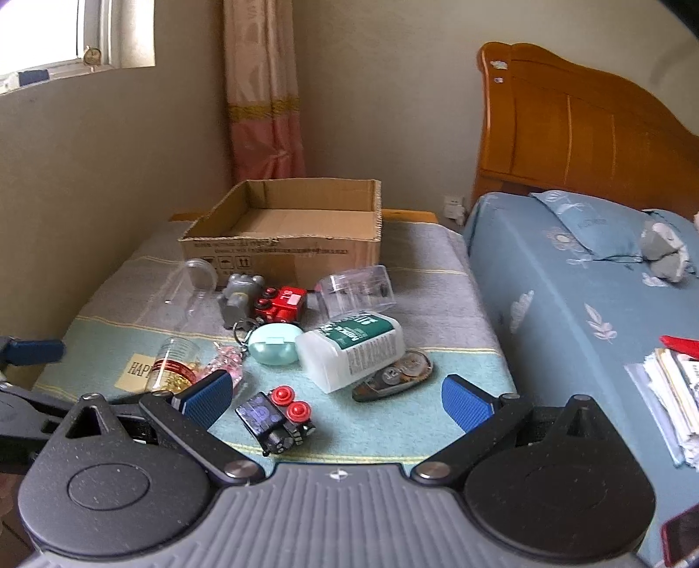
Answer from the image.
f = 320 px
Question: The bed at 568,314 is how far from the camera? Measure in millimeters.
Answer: 544 millimeters.

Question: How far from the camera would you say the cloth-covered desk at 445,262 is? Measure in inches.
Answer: 18.7 inches.

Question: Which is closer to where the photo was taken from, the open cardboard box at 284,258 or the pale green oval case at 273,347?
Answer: The pale green oval case.

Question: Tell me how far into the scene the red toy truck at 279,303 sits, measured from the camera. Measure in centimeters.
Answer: 35.6 centimeters.

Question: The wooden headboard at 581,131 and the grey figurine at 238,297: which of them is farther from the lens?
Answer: The wooden headboard.

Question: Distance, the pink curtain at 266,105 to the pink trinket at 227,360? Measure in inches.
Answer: 33.8 inches.

